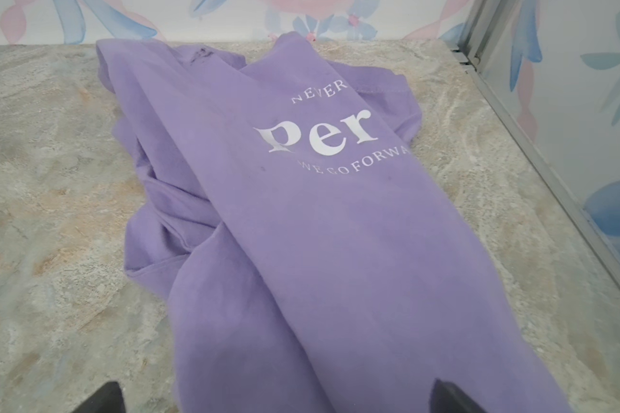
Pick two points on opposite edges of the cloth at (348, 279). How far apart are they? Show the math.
Real span ~ 17.3 cm
Edges: (176, 371), (461, 219)
Span in the image = sqrt((461 - 176)**2 + (371 - 219)**2) = 323 px
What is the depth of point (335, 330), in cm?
13.8
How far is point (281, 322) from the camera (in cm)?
14.4
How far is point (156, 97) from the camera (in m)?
0.214
